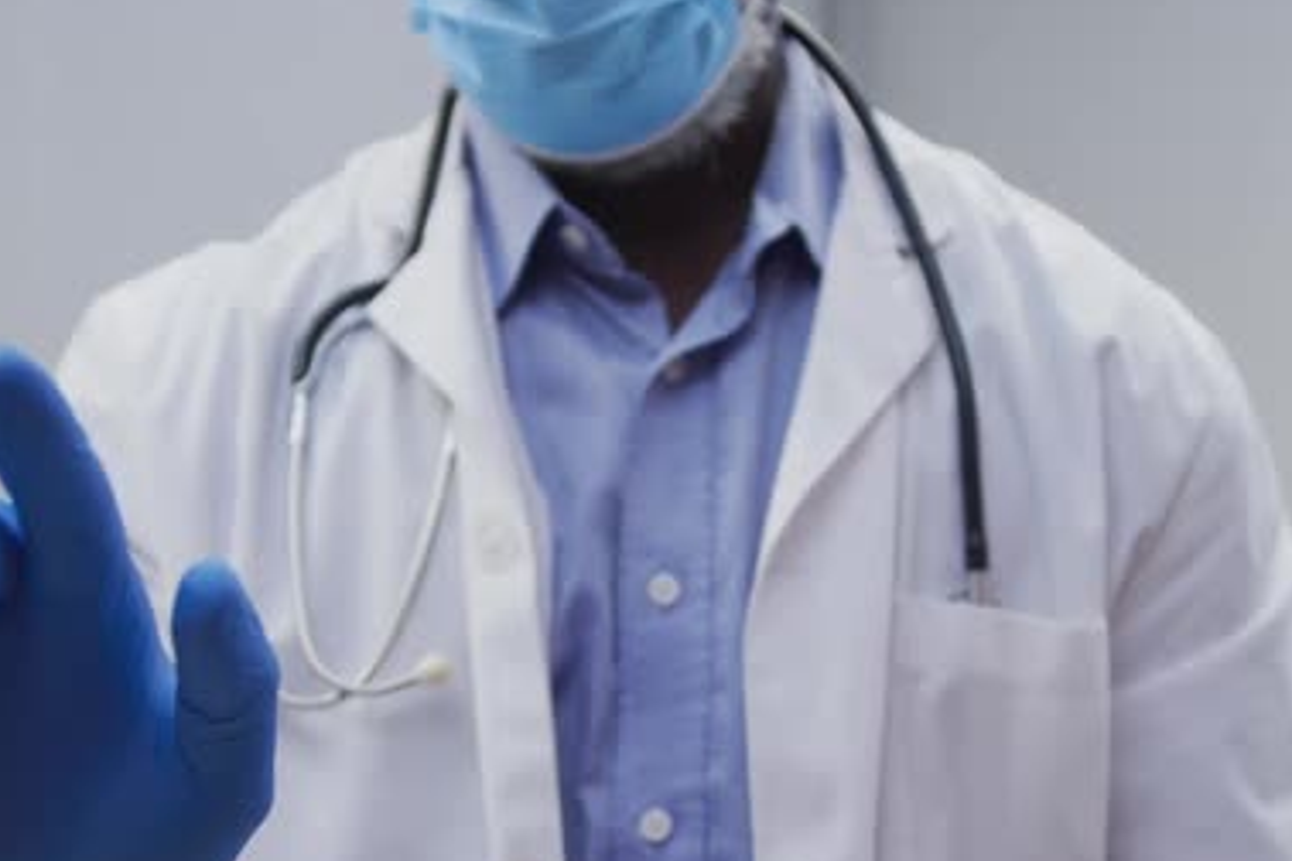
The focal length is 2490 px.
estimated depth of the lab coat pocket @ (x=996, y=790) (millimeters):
929
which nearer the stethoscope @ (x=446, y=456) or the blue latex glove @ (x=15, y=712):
blue latex glove
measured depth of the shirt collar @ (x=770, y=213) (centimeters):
96.6
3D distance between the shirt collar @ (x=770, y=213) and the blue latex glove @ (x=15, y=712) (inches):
14.4
